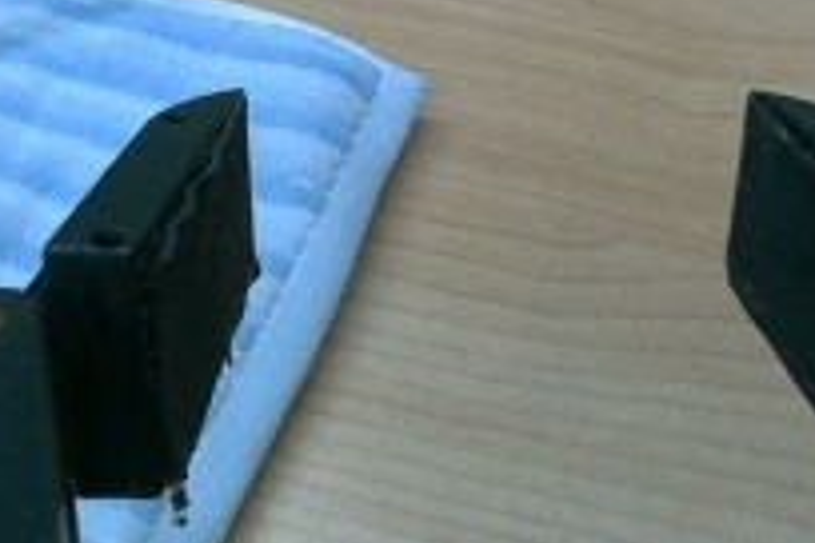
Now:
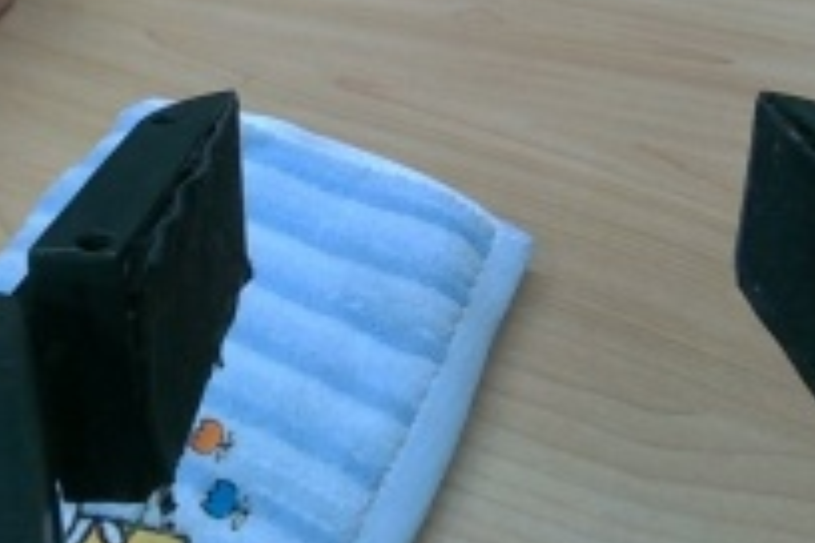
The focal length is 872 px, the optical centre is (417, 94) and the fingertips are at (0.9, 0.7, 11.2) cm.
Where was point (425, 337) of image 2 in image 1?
[302, 186]
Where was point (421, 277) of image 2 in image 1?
[296, 124]
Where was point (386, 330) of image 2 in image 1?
[260, 185]
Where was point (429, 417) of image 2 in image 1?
[305, 269]
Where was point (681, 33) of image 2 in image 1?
out of view
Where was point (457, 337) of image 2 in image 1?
[338, 184]
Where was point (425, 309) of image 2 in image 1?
[301, 157]
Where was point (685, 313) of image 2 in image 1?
[596, 145]
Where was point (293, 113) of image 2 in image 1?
out of view
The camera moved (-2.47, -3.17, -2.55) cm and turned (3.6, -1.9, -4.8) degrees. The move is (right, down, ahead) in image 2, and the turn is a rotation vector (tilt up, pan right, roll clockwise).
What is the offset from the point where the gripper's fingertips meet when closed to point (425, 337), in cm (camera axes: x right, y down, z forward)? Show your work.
In image 1: (302, 186)
Lens distortion: small
With the camera's turn undone = (302, 186) rotated by (-3.6, 1.9, 4.8) degrees = (321, 232)
Parallax in y = 232 − 337 = -105 px
Pixels from centre = 232 − 94 = 138 px
Depth = (focal length × move down − pixels from centre × move ahead) ÷ parallax = (872 × (-3.17) − 138 × (-2.55)) ÷ (-105) = (-2764.24 − (-351.9)) ÷ (-105) = -2412.34 ÷ (-105) = 23.0 cm
Right of the camera = (x − centre x) × depth ÷ focal length = (425 − 417) × 23.0 ÷ 872 = 0.2 cm
Down from the camera = (y − centre y) × depth ÷ focal length = (337 − 94) × 23.0 ÷ 872 = 6.4 cm
Offset = (right, down, depth) − fingertips = (0.2, 6.4, 23.0) − (0.9, 0.7, 11.2) = (-0.7, 5.7, 11.8) cm
Would closing now pinch that exact spot? no
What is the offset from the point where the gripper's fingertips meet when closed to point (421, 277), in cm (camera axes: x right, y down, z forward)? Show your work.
In image 1: (296, 124)
Lens distortion: small
With the camera's turn undone = (296, 124) rotated by (-3.6, 1.9, 4.8) degrees = (321, 170)
Parallax in y = 170 − 277 = -107 px
Pixels from centre = 170 − 94 = 76 px
Depth = (focal length × move down − pixels from centre × move ahead) ÷ parallax = (872 × (-3.17) − 76 × (-2.55)) ÷ (-107) = (-2764.24 − (-193.8)) ÷ (-107) = -2570.44 ÷ (-107) = 24.0 cm
Right of the camera = (x − centre x) × depth ÷ focal length = (421 − 417) × 24.0 ÷ 872 = 0.1 cm
Down from the camera = (y − centre y) × depth ÷ focal length = (277 − 94) × 24.0 ÷ 872 = 5.0 cm
Offset = (right, down, depth) − fingertips = (0.1, 5.0, 24.0) − (0.9, 0.7, 11.2) = (-0.8, 4.3, 12.8) cm
Would closing now pinch that exact spot? no
